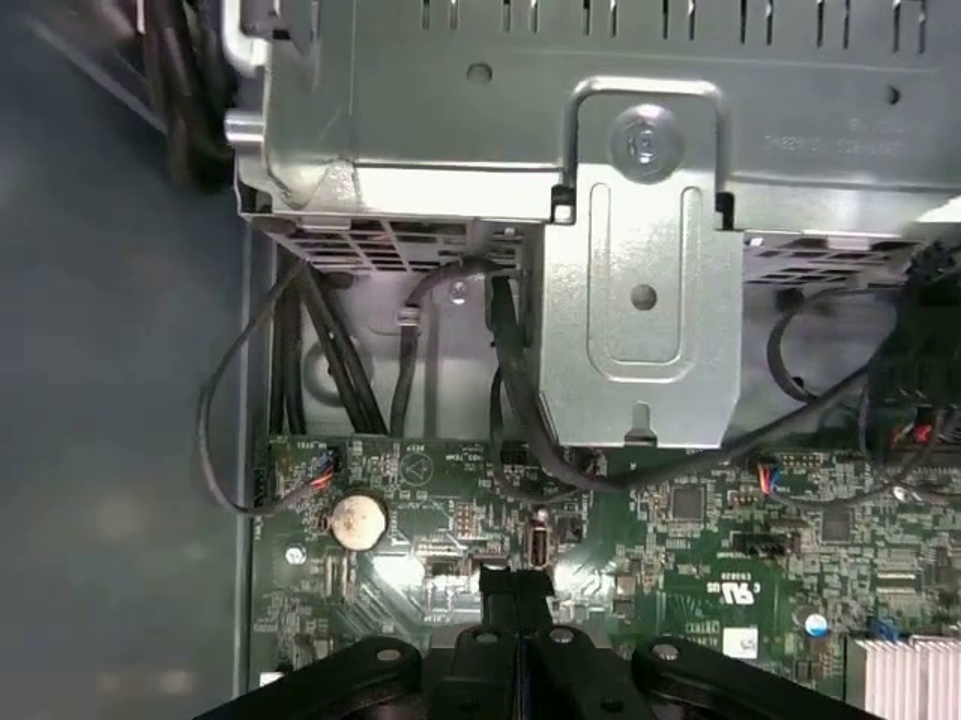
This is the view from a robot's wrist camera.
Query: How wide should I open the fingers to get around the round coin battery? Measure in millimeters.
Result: 21 millimeters
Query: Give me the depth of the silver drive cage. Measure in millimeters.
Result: 142 millimeters
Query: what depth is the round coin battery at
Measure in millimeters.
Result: 216 millimeters
